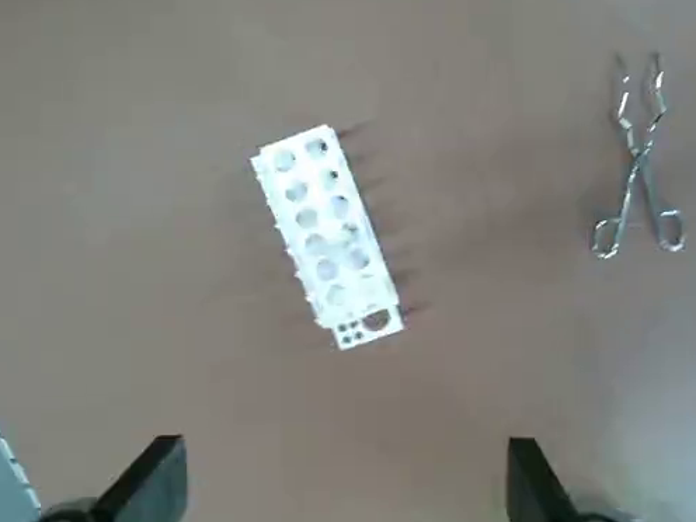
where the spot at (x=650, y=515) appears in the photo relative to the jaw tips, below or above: below
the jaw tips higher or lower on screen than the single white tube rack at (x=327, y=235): lower
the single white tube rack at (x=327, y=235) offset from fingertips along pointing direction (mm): 397
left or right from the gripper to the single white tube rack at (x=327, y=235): left
